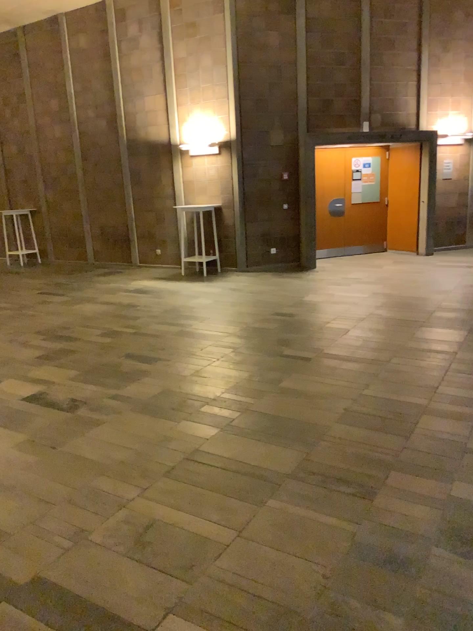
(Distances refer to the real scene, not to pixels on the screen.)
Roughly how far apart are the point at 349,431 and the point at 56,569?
1.81 meters

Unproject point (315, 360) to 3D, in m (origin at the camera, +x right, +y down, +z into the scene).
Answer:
(0.68, 0.44, 4.46)

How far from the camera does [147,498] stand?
2.59 m

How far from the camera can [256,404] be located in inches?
143

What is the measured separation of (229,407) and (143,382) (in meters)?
0.87

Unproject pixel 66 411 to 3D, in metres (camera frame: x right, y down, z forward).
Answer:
(-1.18, 0.72, 3.65)

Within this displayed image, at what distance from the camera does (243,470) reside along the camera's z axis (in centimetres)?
280

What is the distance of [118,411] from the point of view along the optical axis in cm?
361

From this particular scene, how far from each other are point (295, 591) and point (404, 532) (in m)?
0.58

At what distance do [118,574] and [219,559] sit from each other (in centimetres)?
41

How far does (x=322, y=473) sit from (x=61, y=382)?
240 cm

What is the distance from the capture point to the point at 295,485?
265 cm

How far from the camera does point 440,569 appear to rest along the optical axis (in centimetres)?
204

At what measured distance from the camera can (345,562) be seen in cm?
210

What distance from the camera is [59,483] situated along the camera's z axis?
276 cm

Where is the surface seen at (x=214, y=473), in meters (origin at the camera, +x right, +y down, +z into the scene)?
(-0.11, 0.88, 2.79)

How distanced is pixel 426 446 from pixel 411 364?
4.34 feet

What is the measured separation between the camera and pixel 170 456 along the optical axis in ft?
9.78
